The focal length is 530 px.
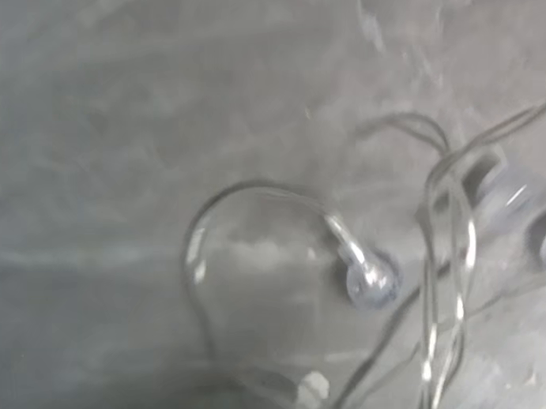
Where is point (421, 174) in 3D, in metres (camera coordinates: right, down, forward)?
(0.047, -0.009, 0.165)

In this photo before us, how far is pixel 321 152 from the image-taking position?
17.3 centimetres

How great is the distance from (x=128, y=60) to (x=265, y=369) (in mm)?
102

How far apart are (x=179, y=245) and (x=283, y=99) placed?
5.3 centimetres

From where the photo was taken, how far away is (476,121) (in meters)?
0.17

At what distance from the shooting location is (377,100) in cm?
17.2

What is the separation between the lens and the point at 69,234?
0.598 feet

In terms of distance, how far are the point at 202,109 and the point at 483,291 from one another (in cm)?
10.5

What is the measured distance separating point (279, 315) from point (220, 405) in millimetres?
27

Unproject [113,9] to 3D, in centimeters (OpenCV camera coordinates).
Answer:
(-4.9, -6.1, 19.5)

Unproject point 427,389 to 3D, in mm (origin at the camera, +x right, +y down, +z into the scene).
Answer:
(46, 51, 153)

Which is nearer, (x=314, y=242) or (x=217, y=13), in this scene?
(x=314, y=242)

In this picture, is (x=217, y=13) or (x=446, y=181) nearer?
(x=446, y=181)

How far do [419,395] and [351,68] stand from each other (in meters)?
0.10

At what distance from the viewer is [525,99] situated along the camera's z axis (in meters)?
0.16

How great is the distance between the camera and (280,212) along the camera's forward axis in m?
0.17

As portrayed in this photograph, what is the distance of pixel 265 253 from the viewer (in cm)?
17.0

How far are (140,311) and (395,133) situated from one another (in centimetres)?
9.0

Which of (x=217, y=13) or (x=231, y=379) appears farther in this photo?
(x=217, y=13)

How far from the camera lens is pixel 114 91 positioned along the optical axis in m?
0.19

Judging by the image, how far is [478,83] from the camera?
16.7cm
